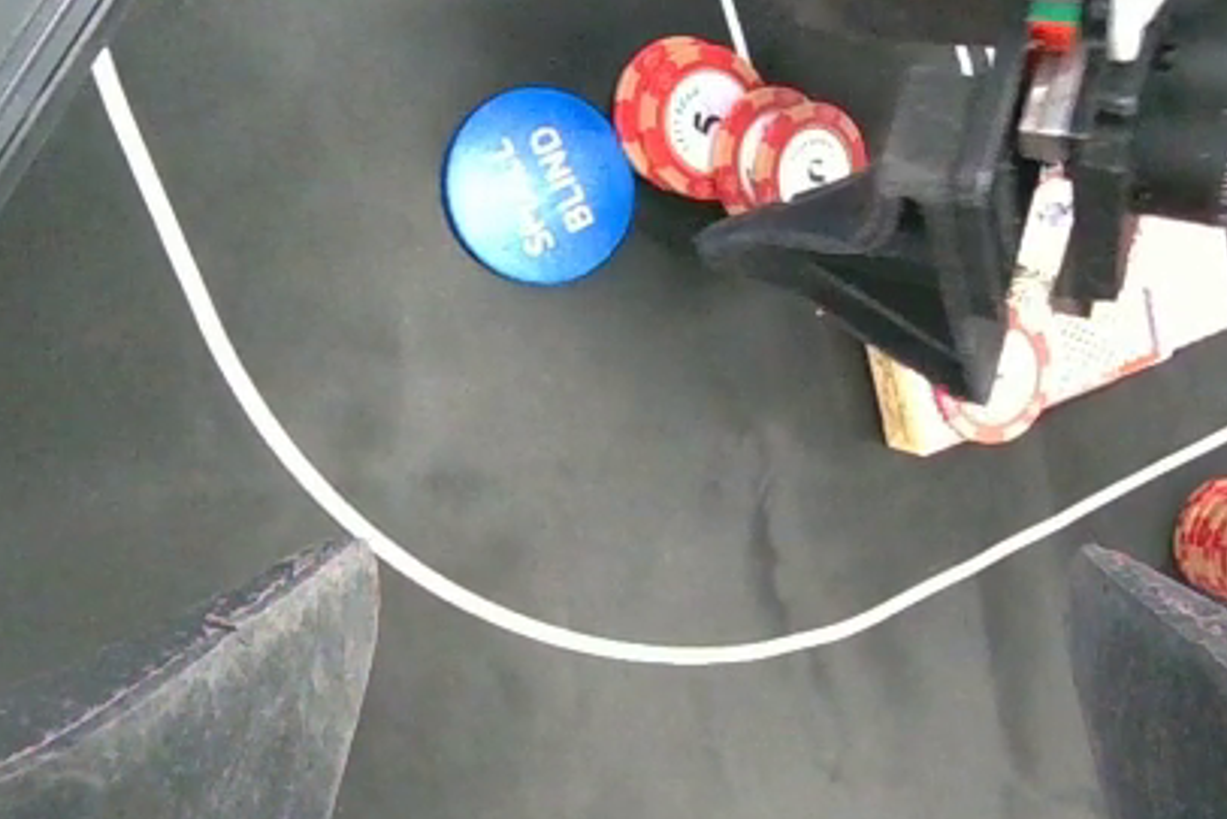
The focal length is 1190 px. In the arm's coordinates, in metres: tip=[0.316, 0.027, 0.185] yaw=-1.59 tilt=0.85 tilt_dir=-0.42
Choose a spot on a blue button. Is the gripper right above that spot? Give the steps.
Blue button: pixel (536, 164)
Going straight down, the gripper lands at: (452, 428)
Gap right in the image ~ 0.021 m
Gap up in the image ~ 0.067 m
Image right, in the arm's axes = (cos(yaw), sin(yaw)) = (cos(-1.59), sin(-1.59)) = (-0.019, -1.000)
Image up, in the arm's axes = (-sin(yaw), cos(yaw)) = (1.000, -0.019)
Move = gap right * image right + gap up * image up = 0.021 * (-0.019, -1.000) + 0.067 * (1.000, -0.019) = (0.067, -0.022) m
Target = tip + move = (0.316, 0.027) + (0.067, -0.022) = (0.383, 0.005) m
Length of the move = sqrt(0.067**2 + (-0.022)**2) = 0.071 m
Lined up (within 0.02 m)? 0.071 >= 0.02, so no
